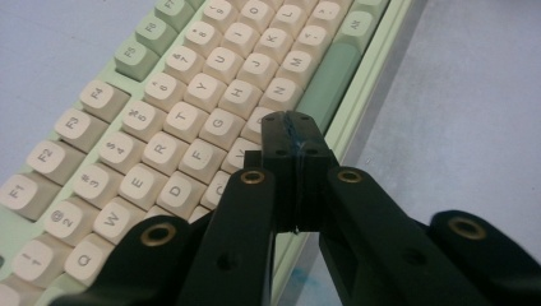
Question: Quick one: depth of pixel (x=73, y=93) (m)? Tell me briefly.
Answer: Estimated at 0.194 meters.

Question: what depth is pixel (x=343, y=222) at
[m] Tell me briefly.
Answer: That's 0.068 meters.

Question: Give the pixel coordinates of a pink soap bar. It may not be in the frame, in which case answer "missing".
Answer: missing

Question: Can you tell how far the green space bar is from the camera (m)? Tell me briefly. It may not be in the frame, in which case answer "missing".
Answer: Estimated at 0.137 meters.

